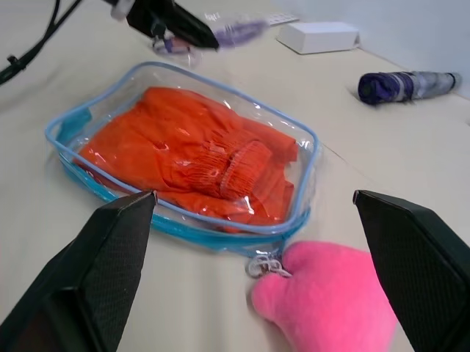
For a 30 centimeters opening, is the orange cloth seen at (213, 161) narrow enough? Write 1 for yes and 0 for no.
1

What distance is the orange cloth seen at (213, 161) from the camera at? (Unit: cm)
Maybe 27.1 centimeters.

